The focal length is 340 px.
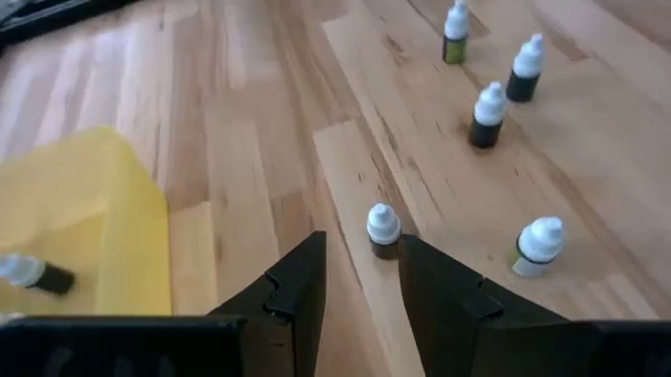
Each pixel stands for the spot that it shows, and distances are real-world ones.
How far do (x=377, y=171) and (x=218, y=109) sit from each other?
0.17 meters

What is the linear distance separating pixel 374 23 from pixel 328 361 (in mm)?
300

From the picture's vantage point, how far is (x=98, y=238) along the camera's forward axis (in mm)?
253

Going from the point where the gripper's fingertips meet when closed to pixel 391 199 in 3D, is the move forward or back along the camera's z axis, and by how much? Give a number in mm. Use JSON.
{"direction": "forward", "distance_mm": 115}

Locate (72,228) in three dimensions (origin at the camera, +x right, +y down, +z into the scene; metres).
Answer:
(-0.208, 0.029, 0.263)

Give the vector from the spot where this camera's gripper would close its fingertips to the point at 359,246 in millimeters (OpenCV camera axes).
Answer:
(3, 15, 101)

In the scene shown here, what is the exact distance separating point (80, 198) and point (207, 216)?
10.6 cm

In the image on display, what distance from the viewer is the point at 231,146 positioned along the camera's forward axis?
0.918 feet

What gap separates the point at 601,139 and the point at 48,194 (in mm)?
387

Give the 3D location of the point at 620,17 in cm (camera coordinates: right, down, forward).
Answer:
(22.9, -14.2, 27.3)

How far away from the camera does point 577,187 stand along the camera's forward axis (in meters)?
0.20

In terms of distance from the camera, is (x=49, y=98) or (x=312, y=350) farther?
(x=49, y=98)

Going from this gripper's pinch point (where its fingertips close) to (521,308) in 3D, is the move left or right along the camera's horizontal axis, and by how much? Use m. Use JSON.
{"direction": "right", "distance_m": 0.023}

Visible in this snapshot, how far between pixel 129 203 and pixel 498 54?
0.29 m

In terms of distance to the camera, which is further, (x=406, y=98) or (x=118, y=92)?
(x=118, y=92)

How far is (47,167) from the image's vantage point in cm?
22.7

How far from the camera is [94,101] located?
35.4 centimetres

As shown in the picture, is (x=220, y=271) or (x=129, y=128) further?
(x=129, y=128)

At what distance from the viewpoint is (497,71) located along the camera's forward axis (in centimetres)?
26.8

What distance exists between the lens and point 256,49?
0.35 meters

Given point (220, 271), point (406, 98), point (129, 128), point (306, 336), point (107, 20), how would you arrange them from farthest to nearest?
point (107, 20) > point (129, 128) > point (406, 98) > point (220, 271) > point (306, 336)

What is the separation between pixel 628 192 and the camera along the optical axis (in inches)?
7.78

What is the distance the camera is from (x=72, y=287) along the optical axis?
234mm

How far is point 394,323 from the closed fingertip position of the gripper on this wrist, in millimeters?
93

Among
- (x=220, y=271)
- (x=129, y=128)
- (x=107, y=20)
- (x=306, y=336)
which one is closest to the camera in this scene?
(x=306, y=336)

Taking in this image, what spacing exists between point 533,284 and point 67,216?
1.088 feet

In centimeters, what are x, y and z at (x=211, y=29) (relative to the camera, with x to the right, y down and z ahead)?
(-14.5, -18.5, 38.5)
